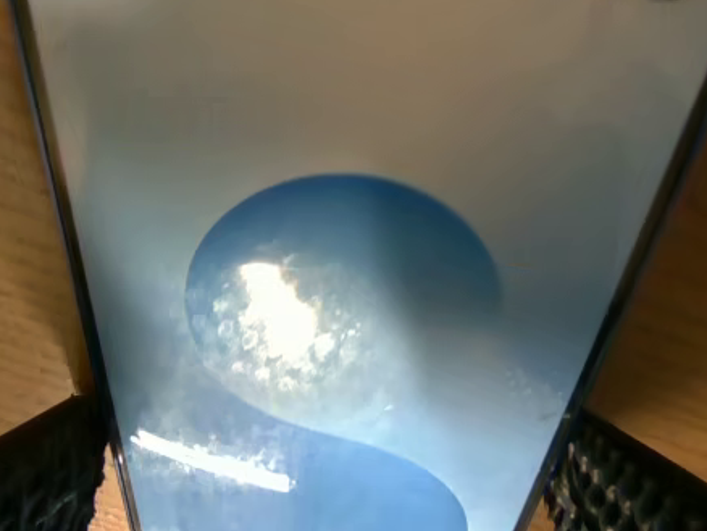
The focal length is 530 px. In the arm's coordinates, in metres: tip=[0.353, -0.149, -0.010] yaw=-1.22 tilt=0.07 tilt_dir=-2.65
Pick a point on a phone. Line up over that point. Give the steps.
Phone: pixel (368, 137)
Going straight down, the gripper lands at: (323, 430)
Error right in the image ≈ 0.005 m
Error up in the image ≈ 0.056 m
Image right, in the arm's axes = (cos(yaw), sin(yaw)) = (cos(-1.22), sin(-1.22)) = (0.344, -0.939)
Image up, in the arm's axes = (-sin(yaw), cos(yaw)) = (0.939, 0.344)
Move = error right × image right + error up × image up = 0.005 × (0.344, -0.939) + 0.056 × (0.939, 0.344) = (0.054, 0.015) m
Target = tip + move = (0.353, -0.149) + (0.054, 0.015) = (0.407, -0.134) m
Length of the move = √(0.054² + 0.015²) = 0.056 m
Already lined up (within 0.02 m)? 0.056 ≥ 0.02, so no
